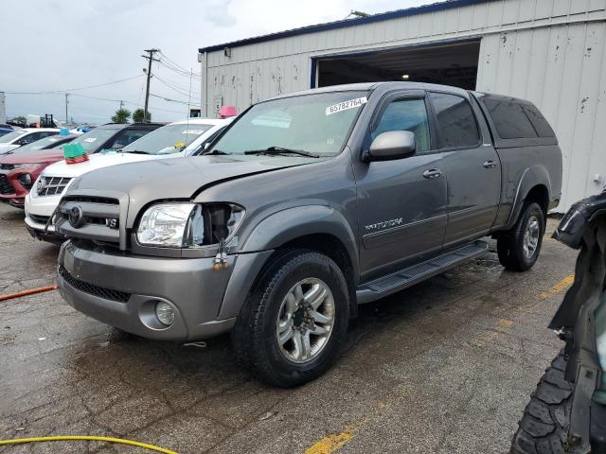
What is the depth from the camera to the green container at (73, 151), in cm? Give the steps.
Edge pixels: (62, 151), (86, 151)
Real span parallel to the image plane: about 30.0 cm
Span in the image = 86 - 62 = 24 px
Focal length: about 480 px
Distance = focal length * real span / span in the image = 480 * 30.0 / 24 = 600.0 cm
